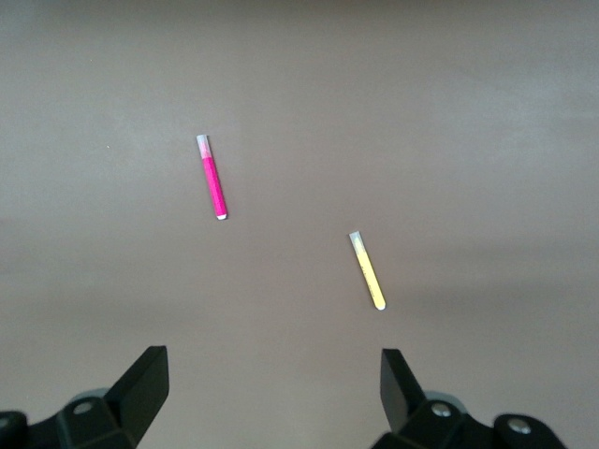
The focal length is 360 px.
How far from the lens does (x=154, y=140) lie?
56.2 cm

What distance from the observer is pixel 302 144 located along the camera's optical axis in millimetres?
554

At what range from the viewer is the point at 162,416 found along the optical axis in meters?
0.620

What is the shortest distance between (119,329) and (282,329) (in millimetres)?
274

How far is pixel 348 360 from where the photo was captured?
0.594 meters

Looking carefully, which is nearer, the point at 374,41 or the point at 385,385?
the point at 385,385

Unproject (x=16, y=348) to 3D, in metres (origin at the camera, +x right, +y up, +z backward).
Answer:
(-0.490, -0.210, -0.616)

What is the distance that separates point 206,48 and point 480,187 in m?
0.466

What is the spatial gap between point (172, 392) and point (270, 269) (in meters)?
0.276

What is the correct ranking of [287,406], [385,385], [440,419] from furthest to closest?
1. [287,406]
2. [385,385]
3. [440,419]

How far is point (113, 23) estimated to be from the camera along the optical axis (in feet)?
1.779

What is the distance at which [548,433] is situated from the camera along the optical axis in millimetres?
95

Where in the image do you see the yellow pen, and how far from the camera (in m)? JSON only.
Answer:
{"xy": [367, 271], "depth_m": 0.572}

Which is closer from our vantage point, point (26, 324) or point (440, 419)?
point (440, 419)

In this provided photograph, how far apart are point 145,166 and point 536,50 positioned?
0.611 m

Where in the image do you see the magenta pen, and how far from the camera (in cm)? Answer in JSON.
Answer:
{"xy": [212, 177], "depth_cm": 56.1}

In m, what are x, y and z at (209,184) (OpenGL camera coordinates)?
(-0.145, 0.064, -0.566)

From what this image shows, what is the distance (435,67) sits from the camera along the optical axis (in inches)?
20.92

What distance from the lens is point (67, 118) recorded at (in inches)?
22.16
